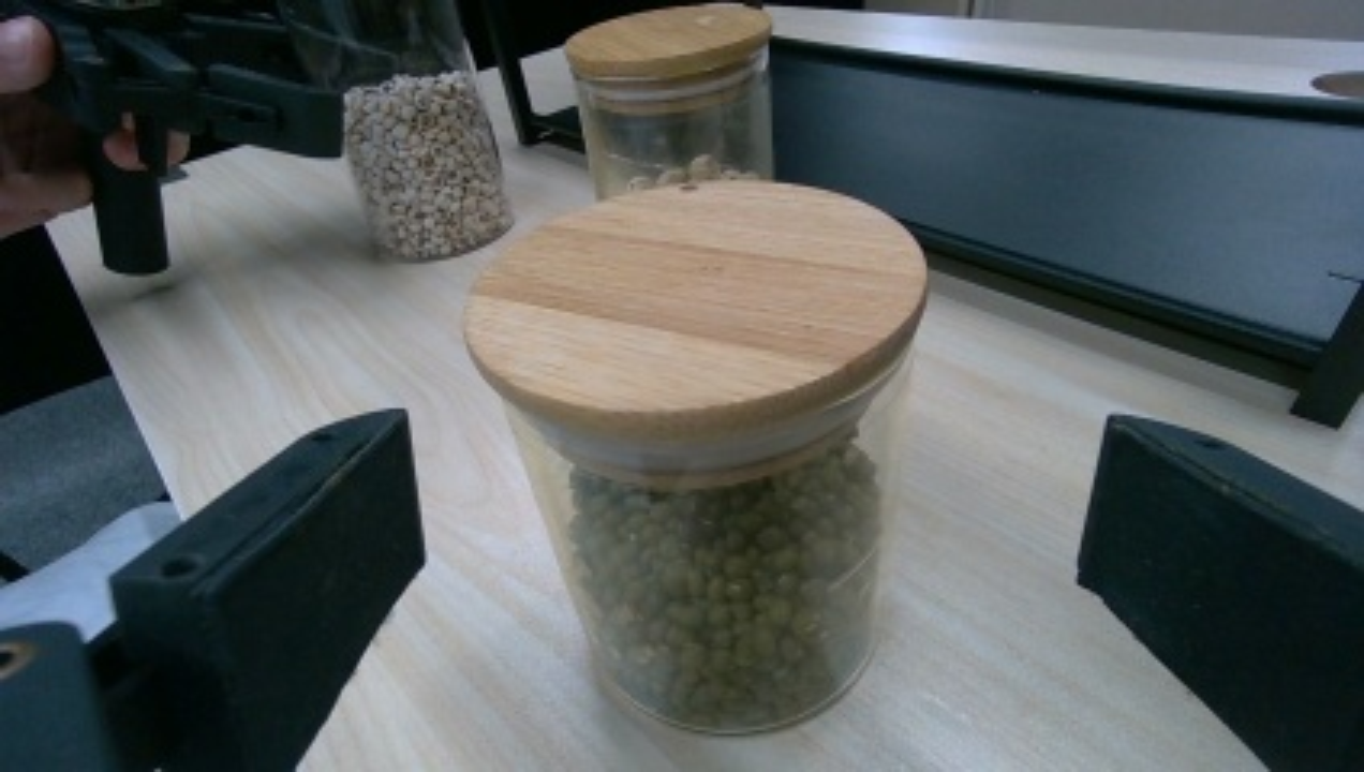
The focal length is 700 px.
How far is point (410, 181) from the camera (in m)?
0.35
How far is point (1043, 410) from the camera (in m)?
0.24
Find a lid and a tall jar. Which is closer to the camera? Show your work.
Lid: pixel (699, 313), depth ≈ 12.5 cm
Tall jar: pixel (381, 49), depth ≈ 31.5 cm
Comparison: 12.5 < 31.5
Answer: lid
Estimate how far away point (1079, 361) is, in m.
0.25
